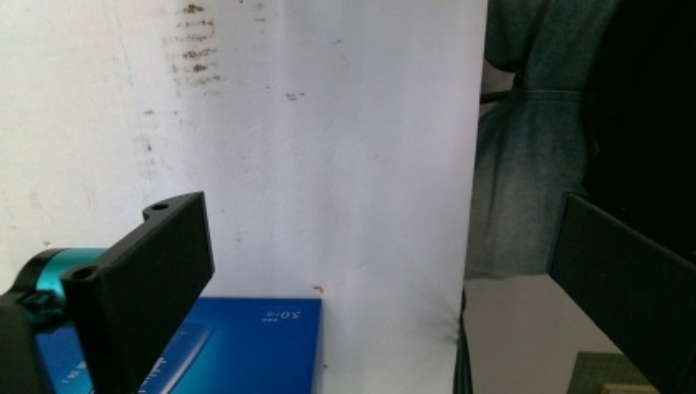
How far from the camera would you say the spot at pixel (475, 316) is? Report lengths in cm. 116.4 cm, roughly.
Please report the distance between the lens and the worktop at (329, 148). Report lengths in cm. About 32.2 cm from the camera.
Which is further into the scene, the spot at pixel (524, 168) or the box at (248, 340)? The farther one is the spot at pixel (524, 168).
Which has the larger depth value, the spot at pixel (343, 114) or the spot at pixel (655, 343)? The spot at pixel (343, 114) is the farther one.
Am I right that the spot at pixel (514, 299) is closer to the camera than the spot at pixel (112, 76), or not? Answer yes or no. No.
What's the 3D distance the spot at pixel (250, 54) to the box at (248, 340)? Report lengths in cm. Around 24.2 cm, point to point.
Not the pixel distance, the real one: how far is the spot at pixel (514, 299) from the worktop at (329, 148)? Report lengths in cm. My estimate is 106.5 cm.
